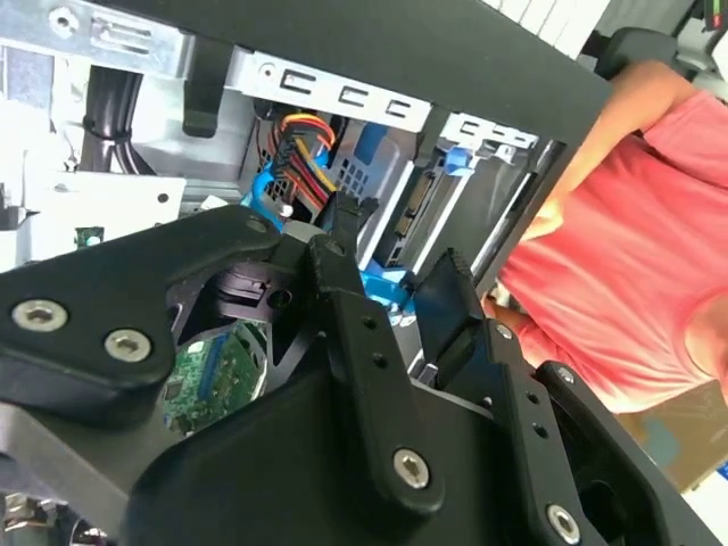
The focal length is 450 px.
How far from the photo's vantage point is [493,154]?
23.9cm

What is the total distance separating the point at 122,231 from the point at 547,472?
0.413 ft

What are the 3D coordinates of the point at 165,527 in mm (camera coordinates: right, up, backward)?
(-22, -28, -50)

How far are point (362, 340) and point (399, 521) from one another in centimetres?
3.2

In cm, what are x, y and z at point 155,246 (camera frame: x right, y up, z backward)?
(-3.9, 0.5, -8.5)

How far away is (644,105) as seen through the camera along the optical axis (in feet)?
2.09

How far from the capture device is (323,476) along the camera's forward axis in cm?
6.4

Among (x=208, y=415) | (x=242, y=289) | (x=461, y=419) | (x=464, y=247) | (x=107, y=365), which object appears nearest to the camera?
(x=107, y=365)

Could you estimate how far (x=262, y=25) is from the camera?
0.11 meters

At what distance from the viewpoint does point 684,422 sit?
237.6 centimetres

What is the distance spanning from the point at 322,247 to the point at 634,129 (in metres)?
0.71

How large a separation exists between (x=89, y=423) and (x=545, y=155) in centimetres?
25.3

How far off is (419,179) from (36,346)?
194mm

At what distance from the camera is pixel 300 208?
285mm

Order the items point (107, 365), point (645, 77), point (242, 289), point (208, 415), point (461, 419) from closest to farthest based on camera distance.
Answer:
point (107, 365) → point (461, 419) → point (242, 289) → point (208, 415) → point (645, 77)

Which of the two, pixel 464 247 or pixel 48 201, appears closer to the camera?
pixel 48 201

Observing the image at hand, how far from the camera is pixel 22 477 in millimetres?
63

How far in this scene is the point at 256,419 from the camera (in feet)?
0.22

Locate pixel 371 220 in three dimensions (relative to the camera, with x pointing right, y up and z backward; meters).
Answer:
(0.005, 0.027, -0.240)

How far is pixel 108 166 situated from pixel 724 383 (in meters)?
0.80

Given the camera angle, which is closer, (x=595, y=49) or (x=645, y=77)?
(x=645, y=77)

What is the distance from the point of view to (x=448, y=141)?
21.5 cm

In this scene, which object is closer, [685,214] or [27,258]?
[27,258]
